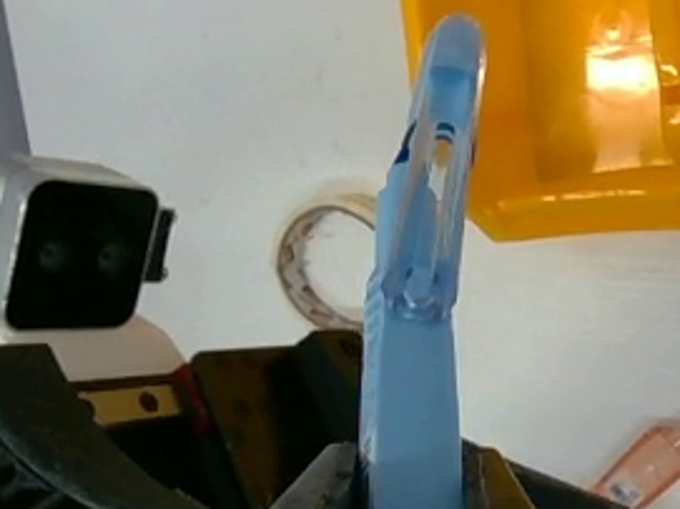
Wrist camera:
The surface at <510, 389> has a depth from the camera of 508 mm.
The surface at <111, 234> has a depth from the camera of 280 mm.
The surface at <633, 387> has a depth from the camera of 460 mm.
The surface at <605, 432> has a depth from the camera of 475 mm.
